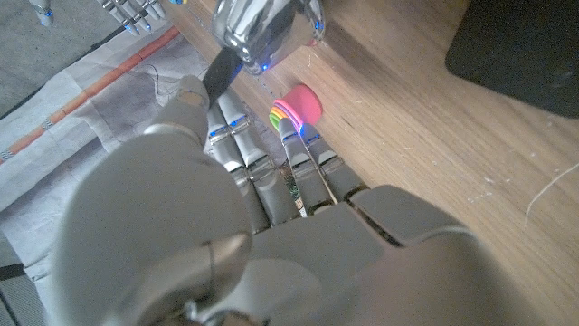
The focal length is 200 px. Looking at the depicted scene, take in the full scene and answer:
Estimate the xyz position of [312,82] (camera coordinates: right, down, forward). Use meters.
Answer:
(0.036, -0.102, 0.264)

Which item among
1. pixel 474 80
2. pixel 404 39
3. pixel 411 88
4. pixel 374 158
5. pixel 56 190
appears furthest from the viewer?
pixel 56 190

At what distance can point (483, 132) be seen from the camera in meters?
0.136

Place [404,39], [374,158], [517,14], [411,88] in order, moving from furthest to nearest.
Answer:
1. [374,158]
2. [411,88]
3. [404,39]
4. [517,14]

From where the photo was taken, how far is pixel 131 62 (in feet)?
2.425

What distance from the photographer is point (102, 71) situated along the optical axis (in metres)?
0.731

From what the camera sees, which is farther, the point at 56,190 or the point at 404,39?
the point at 56,190

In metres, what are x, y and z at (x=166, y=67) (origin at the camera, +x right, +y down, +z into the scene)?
(-0.430, -0.335, 0.736)

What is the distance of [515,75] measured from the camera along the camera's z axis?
0.321 ft

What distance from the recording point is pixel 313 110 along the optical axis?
0.280m

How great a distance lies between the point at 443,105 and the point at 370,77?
0.061m

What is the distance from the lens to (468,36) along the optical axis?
0.102m

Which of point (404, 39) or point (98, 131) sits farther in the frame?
point (98, 131)

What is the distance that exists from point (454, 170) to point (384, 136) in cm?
6.9

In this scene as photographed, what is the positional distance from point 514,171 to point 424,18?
0.371 feet

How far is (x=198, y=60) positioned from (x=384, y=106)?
29.61 inches

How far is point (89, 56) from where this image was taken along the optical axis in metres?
0.742

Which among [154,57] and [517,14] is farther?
[154,57]

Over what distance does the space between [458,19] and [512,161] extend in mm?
95

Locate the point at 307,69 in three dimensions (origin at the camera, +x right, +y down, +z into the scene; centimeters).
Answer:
(2.7, -11.3, 25.2)

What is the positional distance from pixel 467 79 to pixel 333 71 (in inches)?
4.87

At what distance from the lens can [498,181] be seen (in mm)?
153

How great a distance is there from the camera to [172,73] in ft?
2.398
